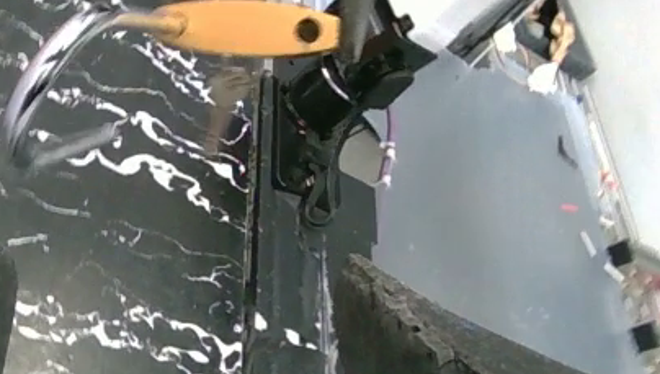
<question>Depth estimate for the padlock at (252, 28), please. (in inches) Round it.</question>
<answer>The depth is 8 in.</answer>
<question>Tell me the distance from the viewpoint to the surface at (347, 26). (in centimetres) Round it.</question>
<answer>23 cm from the camera.</answer>
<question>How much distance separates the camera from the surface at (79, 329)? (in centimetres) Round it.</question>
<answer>42 cm or so.</answer>
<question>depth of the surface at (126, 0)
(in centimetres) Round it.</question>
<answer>Its depth is about 60 cm.</answer>
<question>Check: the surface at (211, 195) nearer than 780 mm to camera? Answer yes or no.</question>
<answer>yes</answer>
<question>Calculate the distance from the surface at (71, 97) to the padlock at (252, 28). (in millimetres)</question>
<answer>I'd say 342 mm.</answer>
